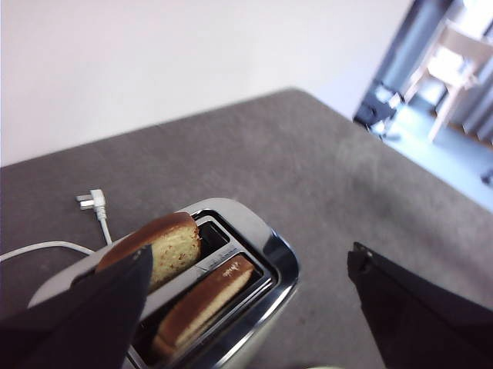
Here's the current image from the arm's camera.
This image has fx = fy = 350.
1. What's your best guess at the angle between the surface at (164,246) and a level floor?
80 degrees.
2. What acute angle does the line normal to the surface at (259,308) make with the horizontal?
90 degrees.
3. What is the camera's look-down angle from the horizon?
40 degrees.
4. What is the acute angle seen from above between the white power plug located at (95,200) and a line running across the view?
53 degrees.
